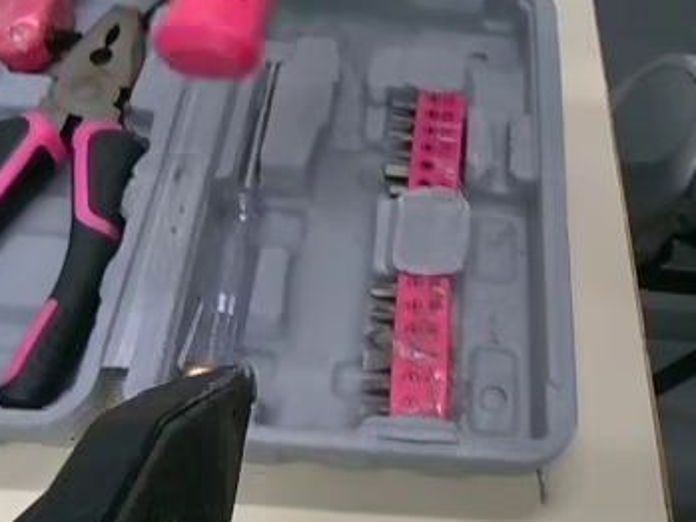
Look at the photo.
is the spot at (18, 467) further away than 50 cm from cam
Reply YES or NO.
NO
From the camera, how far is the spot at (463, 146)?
26 cm
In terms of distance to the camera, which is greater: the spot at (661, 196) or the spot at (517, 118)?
the spot at (661, 196)
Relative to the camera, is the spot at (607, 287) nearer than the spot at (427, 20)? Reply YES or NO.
YES
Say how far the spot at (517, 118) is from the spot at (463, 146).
2 cm
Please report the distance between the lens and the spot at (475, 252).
25 cm
